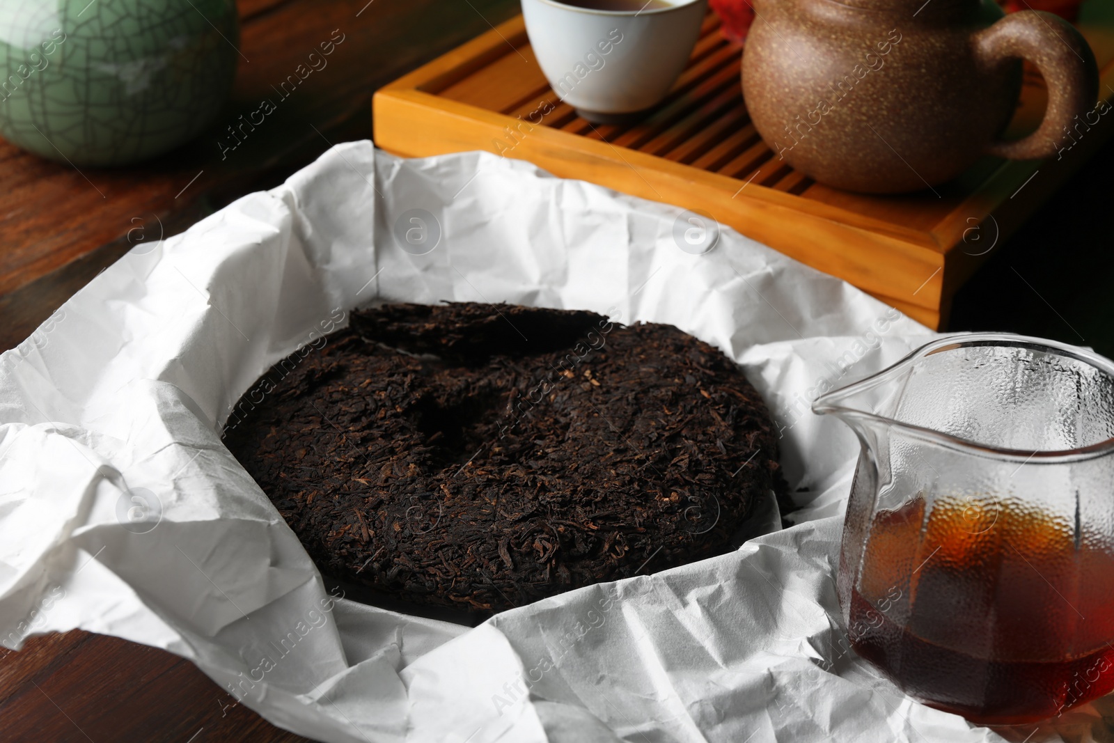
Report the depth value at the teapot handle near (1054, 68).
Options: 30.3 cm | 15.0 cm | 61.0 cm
61.0 cm
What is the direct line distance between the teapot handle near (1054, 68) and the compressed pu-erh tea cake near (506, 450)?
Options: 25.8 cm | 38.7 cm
25.8 cm
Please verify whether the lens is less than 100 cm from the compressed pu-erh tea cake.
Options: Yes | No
Yes
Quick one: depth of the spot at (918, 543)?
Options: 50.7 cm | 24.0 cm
50.7 cm
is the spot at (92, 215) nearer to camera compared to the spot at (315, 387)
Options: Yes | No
No
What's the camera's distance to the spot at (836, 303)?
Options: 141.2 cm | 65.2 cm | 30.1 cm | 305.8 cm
65.2 cm
